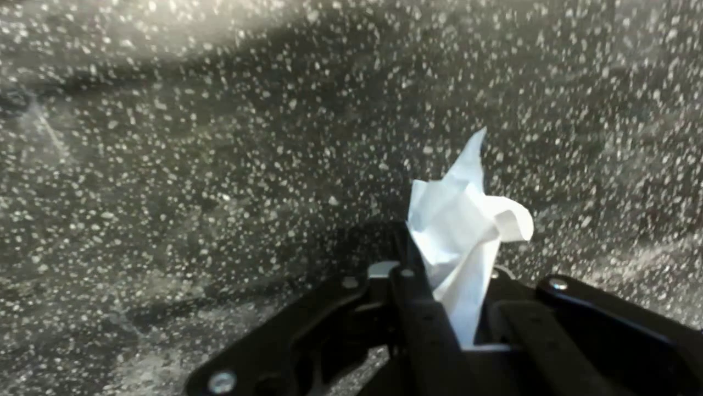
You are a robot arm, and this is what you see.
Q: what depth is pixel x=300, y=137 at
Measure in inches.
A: It's roughly 6.1 in from the lens.
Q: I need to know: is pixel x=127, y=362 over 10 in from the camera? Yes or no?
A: no
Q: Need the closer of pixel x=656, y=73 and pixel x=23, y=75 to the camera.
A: Pixel x=23, y=75, it seems.
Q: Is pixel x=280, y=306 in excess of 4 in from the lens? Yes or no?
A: yes
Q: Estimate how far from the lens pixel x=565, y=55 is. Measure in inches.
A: Roughly 6.1 in.
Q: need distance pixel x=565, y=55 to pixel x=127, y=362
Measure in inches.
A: 9.1 in
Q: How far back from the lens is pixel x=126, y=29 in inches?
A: Estimated at 5.4 in.
